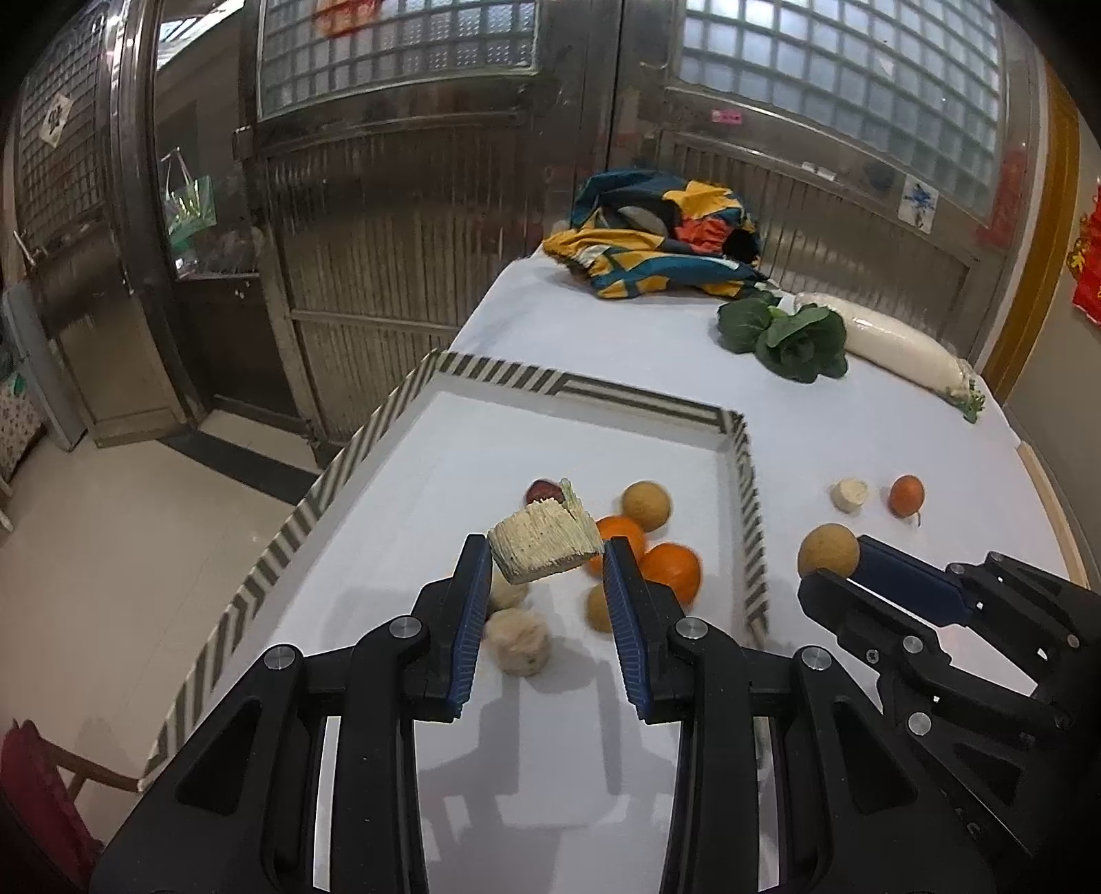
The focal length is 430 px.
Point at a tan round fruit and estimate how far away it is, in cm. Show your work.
Location: (647, 504)
Edges: (627, 488), (667, 519)
Size in pixels = √((667 − 627)² + (519 − 488)²) = 51 px
Real size ≈ 2.7 cm
Depth = focal length × real size / size in pixels = 430 × 2.7 / 51 = 22.8 cm
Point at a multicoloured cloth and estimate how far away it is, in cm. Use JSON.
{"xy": [625, 252], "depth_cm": 44.2}
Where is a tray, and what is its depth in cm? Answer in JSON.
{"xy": [548, 789], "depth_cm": 12.9}
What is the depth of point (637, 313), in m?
0.441
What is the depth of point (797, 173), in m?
0.458
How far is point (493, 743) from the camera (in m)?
0.143
